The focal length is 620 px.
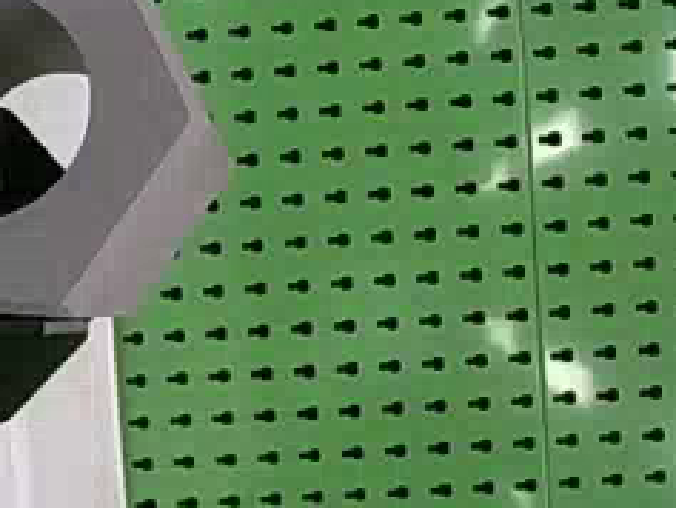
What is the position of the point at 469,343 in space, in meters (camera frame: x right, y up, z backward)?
(0.149, -0.102, -0.700)

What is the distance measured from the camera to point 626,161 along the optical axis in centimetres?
69.8

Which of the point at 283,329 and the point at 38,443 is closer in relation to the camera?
the point at 38,443

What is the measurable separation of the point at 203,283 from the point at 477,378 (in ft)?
1.086

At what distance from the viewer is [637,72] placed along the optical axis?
699 millimetres

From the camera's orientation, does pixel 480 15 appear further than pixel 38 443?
Yes

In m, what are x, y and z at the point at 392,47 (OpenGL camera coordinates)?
(0.062, 0.236, -0.707)

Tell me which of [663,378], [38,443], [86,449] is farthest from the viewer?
[663,378]

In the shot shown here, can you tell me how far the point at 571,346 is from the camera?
69.6cm

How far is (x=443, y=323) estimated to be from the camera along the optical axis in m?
0.700

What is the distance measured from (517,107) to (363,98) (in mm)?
175

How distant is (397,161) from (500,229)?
0.141 meters

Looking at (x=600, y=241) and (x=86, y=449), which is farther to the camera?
(x=600, y=241)

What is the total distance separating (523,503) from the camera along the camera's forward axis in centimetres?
69.3

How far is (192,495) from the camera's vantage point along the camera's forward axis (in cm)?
70.4

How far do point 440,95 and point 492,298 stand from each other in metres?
0.238

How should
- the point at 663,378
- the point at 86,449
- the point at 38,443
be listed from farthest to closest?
the point at 663,378
the point at 86,449
the point at 38,443

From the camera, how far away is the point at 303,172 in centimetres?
70.8

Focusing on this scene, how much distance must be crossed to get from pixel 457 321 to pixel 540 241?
0.130 metres

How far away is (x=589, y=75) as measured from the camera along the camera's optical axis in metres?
0.701

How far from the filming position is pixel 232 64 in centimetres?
71.2

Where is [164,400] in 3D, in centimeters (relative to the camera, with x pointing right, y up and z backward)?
(-20.1, -17.0, -70.8)

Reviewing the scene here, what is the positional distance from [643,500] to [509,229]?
1.121 ft
